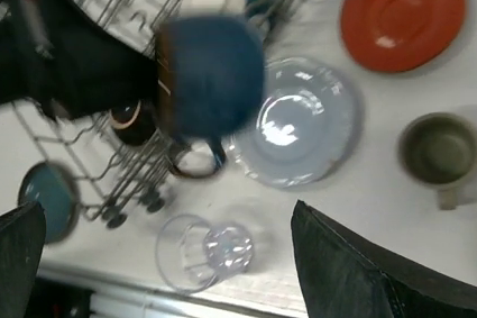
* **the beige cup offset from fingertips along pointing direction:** 19.4 centimetres
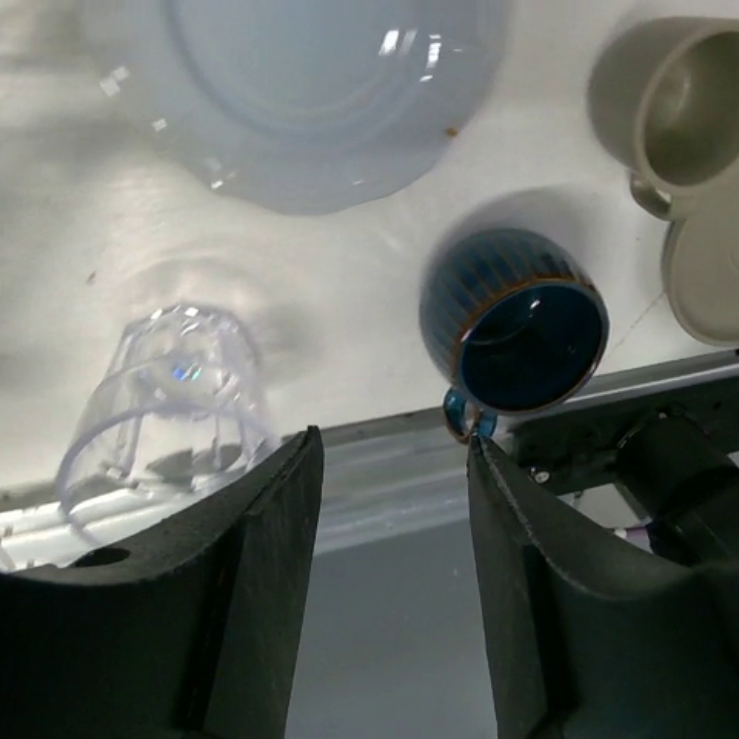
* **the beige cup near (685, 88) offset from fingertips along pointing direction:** 19.7 centimetres
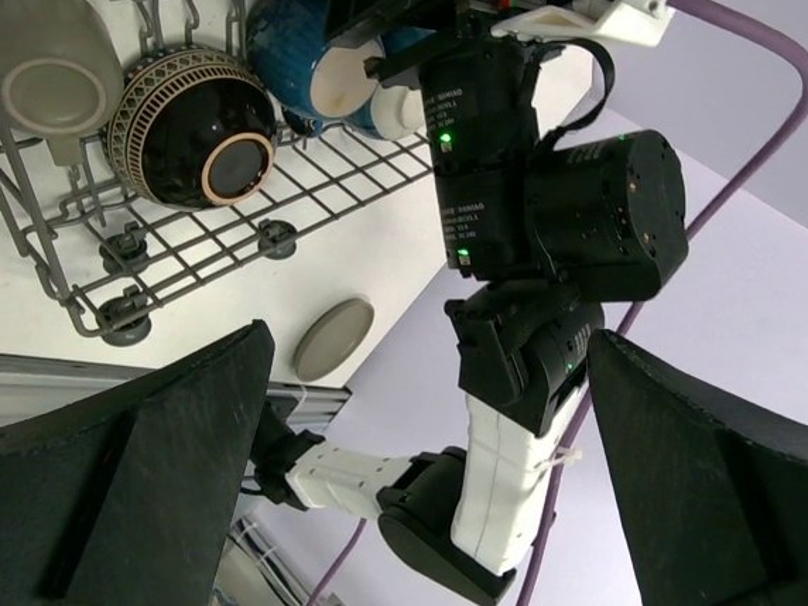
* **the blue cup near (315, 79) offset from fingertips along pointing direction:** 24.0 centimetres
